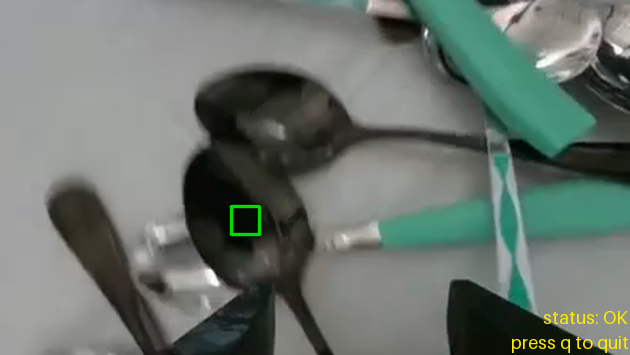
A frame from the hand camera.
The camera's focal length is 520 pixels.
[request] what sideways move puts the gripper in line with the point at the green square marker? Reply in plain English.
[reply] I'd say 30 millimetres to the left.
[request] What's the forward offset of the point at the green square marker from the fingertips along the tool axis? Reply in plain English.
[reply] Close to 64 millimetres.
